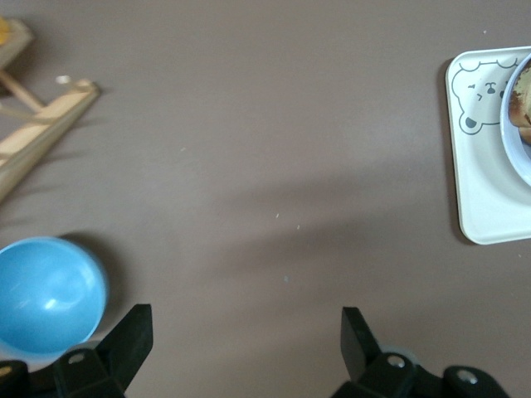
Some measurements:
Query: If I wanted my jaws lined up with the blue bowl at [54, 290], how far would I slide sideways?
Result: Approximately 25cm to the left.
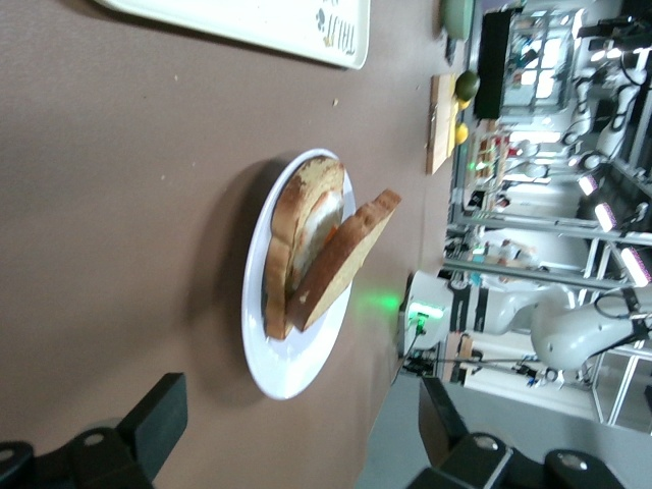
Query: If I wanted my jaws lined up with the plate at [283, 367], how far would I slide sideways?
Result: Approximately 3cm to the left.
